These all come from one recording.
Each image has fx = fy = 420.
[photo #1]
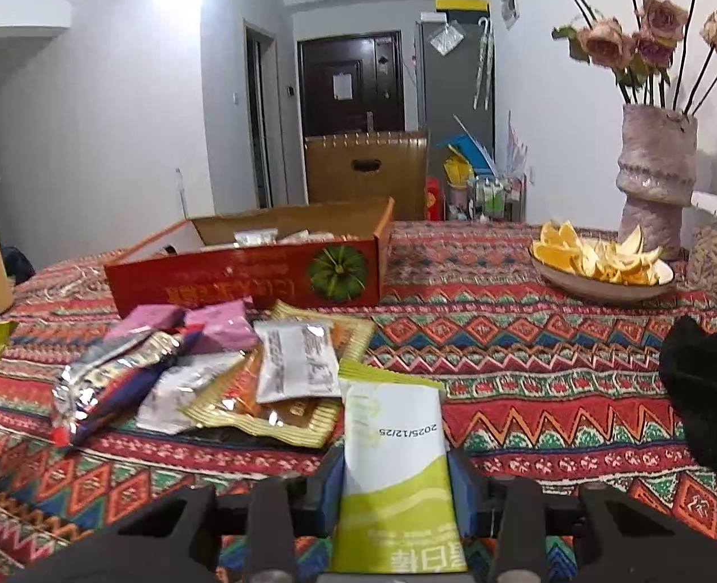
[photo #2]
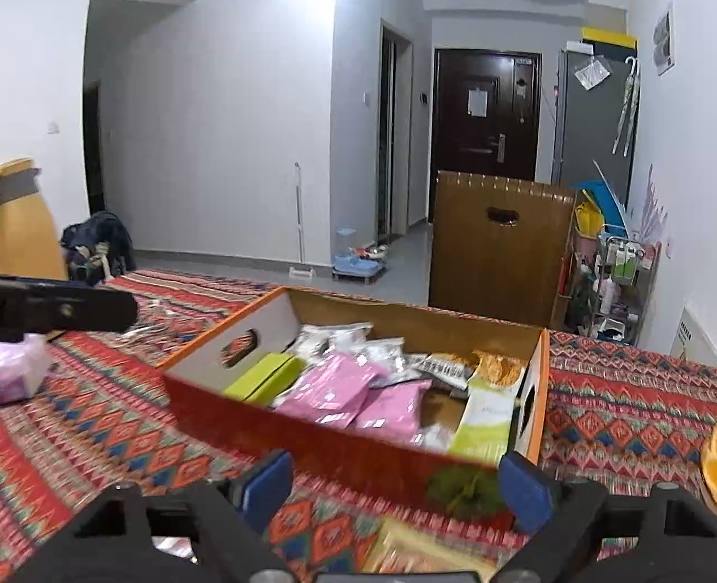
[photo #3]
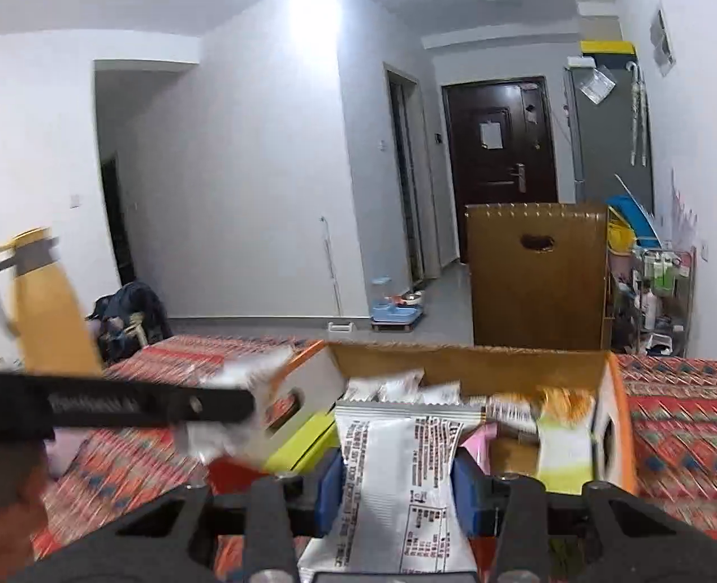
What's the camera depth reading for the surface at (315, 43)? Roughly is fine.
258 cm
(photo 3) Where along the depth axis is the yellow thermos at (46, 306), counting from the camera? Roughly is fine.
53 cm
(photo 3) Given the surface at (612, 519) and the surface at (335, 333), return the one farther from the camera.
the surface at (335, 333)
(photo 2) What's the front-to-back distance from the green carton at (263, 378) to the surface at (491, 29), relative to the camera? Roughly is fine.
335 cm
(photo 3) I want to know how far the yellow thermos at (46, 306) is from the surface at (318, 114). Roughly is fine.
251 cm
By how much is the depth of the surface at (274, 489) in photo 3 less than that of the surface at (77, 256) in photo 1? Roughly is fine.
305 cm
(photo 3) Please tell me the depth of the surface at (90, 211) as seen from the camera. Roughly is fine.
238 cm
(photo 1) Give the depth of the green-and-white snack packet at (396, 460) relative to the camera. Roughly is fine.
12 cm
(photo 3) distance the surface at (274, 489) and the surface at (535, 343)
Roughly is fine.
109 cm
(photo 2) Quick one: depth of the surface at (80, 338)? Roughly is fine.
57 cm
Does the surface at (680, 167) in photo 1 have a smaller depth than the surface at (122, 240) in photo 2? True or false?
true
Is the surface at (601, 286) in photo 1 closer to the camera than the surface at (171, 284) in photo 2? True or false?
true
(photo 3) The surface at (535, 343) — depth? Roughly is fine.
105 cm
